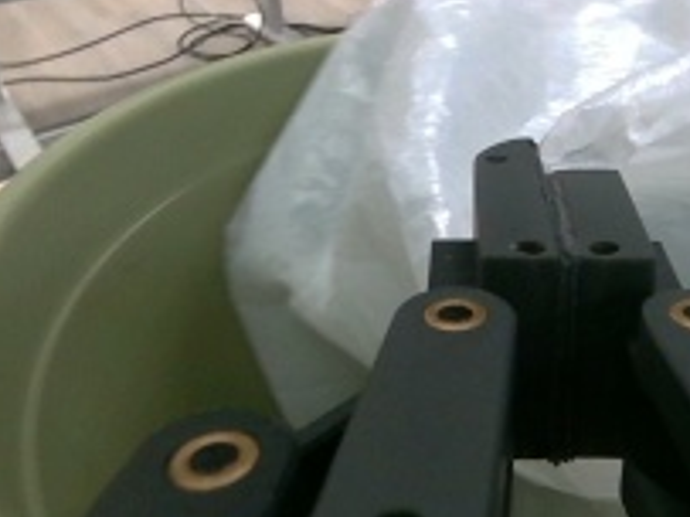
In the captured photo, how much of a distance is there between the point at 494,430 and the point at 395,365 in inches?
0.50

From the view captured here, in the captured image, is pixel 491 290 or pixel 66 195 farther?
pixel 66 195

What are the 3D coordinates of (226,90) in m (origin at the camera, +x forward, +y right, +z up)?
(0.227, -0.034, 0.050)

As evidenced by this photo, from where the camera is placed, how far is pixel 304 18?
2.296 m

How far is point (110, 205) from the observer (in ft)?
0.680

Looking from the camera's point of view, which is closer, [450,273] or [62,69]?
[450,273]

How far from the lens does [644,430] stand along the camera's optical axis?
0.261 ft

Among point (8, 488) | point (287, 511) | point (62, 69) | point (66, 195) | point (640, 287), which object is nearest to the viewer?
point (287, 511)

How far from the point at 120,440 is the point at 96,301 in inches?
1.41

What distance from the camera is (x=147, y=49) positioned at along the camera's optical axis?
2.194m

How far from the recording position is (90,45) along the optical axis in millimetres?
2222

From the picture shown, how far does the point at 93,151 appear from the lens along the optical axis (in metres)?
0.201

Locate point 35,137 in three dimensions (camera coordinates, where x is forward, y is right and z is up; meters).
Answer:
(1.834, -0.688, 0.279)

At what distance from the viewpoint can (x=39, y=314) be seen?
18.2 centimetres

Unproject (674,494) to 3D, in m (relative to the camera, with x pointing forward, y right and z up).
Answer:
(0.072, 0.034, -0.025)

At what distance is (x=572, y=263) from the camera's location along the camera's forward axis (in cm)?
8.5

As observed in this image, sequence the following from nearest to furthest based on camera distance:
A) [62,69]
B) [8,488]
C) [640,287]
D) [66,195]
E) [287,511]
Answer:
[287,511] → [640,287] → [8,488] → [66,195] → [62,69]

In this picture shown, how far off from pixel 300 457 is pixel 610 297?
1.66 inches

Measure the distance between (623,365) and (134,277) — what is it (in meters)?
0.157

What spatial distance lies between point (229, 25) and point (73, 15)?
0.502 metres

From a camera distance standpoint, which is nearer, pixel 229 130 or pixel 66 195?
pixel 66 195

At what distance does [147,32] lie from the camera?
227.4cm
